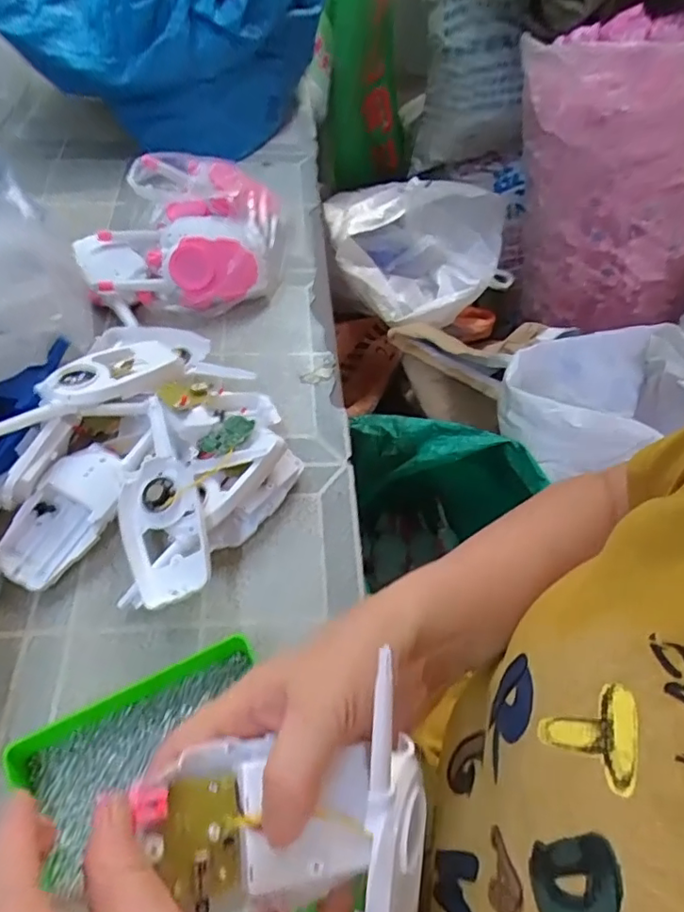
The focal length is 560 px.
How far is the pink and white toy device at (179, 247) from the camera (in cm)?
59.4
